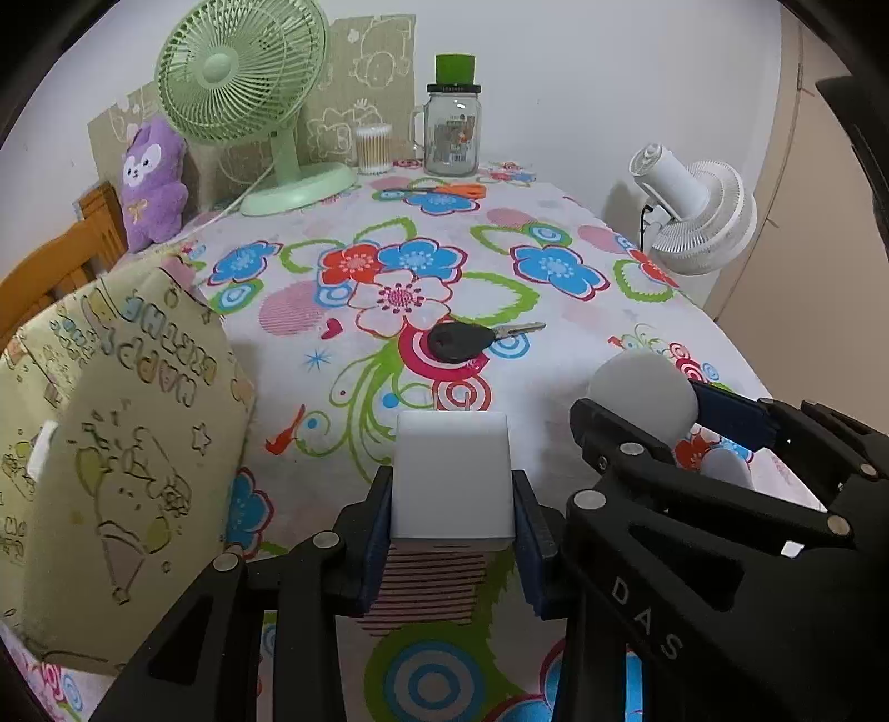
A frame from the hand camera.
Input: If a spotlight crossed the photo starting at the right edge, would it light the white fan before or after lighting the centre?
A. after B. before
Output: B
Input: If the white fan and the white rectangular block at x=452, y=482 swapped places, which way would the white fan have to move across the image, right or left?
A. left B. right
Output: A
